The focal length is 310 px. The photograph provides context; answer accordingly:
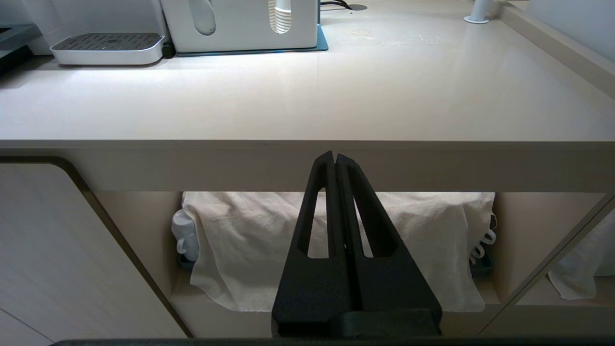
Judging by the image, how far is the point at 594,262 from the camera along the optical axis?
0.74 metres

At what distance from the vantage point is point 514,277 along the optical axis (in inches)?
27.87

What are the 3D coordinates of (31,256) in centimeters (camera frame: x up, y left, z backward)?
(-15.0, 52.0, -59.8)

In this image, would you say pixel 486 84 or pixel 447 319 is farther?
pixel 447 319

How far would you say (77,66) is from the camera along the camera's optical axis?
0.58m

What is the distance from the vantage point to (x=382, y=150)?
16.06 inches

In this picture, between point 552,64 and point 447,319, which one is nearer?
point 552,64

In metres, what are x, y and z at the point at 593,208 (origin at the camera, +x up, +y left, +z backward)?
(-0.051, -0.467, -0.509)

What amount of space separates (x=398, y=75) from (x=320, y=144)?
236 mm

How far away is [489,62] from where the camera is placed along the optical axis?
0.58 meters

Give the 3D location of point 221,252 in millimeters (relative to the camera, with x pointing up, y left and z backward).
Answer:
(-177, 201, -750)

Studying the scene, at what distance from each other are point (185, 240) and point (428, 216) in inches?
21.91

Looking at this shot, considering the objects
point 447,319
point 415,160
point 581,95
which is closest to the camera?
point 415,160

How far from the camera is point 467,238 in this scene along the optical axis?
722 millimetres

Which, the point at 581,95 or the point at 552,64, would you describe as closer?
the point at 581,95

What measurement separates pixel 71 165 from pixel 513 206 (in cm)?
84.4

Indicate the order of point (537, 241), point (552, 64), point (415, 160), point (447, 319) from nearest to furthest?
point (415, 160) → point (552, 64) → point (537, 241) → point (447, 319)

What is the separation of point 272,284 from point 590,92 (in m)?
0.72

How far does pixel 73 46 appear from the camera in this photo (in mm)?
573

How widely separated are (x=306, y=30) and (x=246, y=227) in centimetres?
43.9

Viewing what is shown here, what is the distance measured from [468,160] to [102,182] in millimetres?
526

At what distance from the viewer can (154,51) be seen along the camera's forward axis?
0.57 meters

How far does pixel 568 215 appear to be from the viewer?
55.4cm
